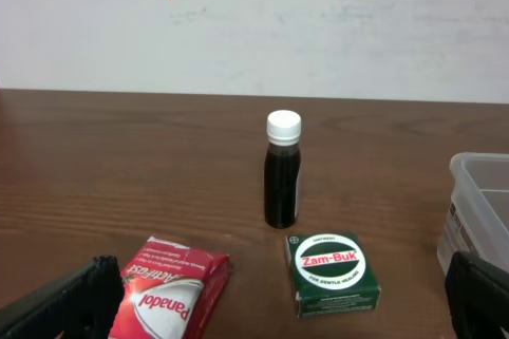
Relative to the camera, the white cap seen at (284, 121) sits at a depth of 290 mm.
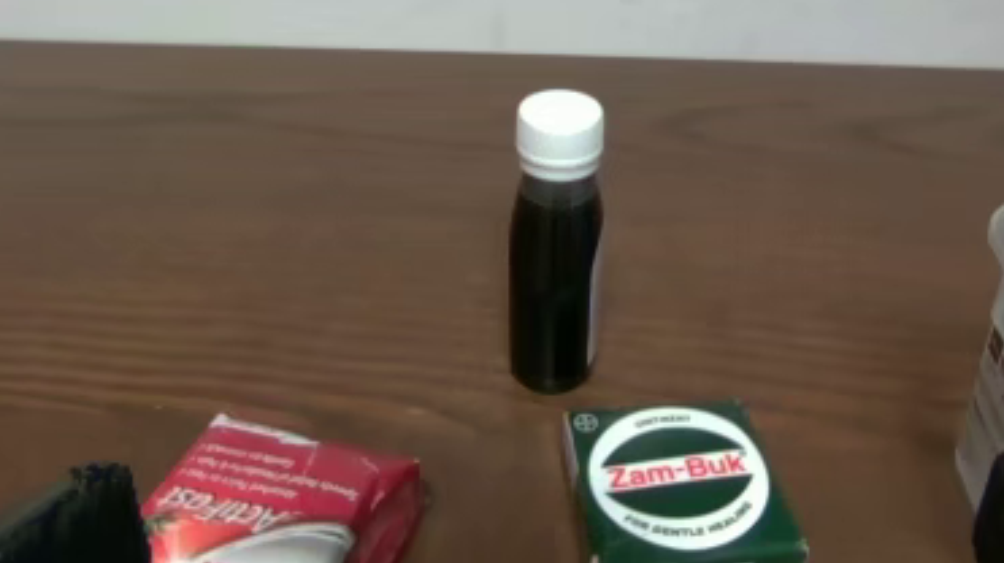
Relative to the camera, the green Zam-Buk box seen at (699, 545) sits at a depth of 257 mm.
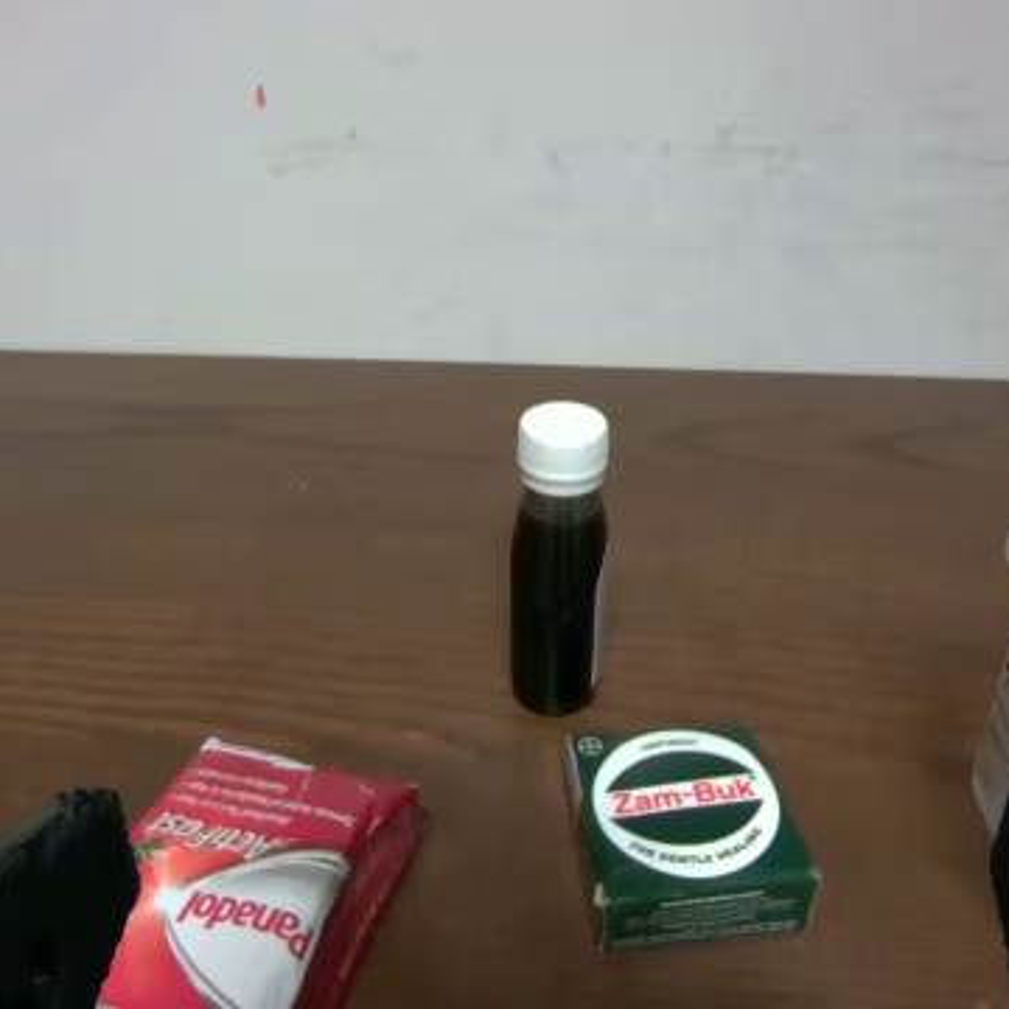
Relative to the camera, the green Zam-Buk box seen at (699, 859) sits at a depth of 260 mm.
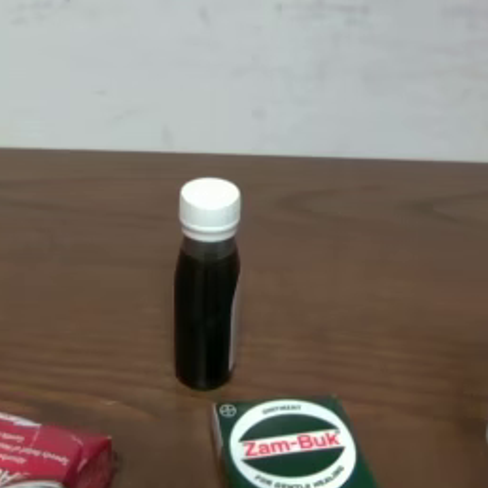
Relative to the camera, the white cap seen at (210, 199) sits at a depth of 290 mm.
